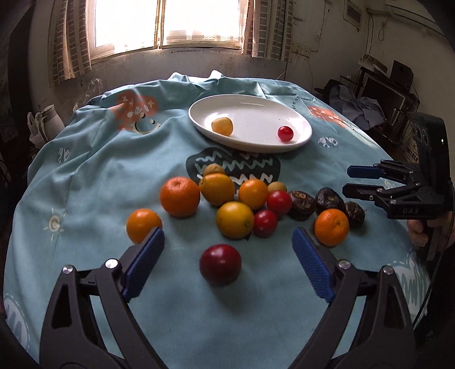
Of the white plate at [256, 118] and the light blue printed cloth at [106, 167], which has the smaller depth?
Looks like the light blue printed cloth.
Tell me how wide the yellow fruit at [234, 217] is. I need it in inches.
Approximately 1.4 in.
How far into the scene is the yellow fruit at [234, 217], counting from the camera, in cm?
Roughly 16.3 cm from the viewpoint.
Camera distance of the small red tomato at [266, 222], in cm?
Around 17.5 cm.
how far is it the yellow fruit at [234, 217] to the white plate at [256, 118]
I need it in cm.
Estimated: 29.3 cm.
